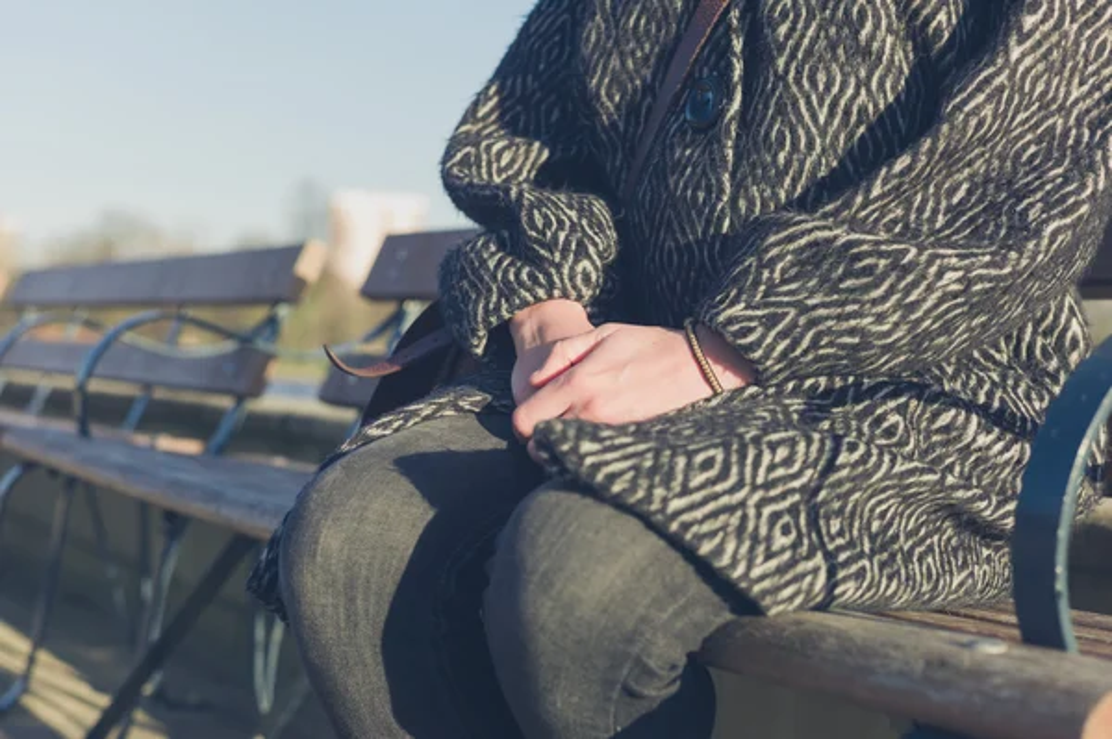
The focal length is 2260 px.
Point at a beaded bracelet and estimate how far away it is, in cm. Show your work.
Pixel: (701, 358)
Opposite edges: (684, 321), (718, 393)
Size in the image = sqrt((718 - 684)^2 + (393 - 321)^2) = 80 px
Physical size ≈ 6.7 cm
Distance from the camera = focal length * physical size / size in the image = 2260 * 6.7 / 80 = 189.3 cm
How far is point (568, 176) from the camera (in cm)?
228.6
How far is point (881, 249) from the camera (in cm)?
187.6
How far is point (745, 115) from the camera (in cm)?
202.9
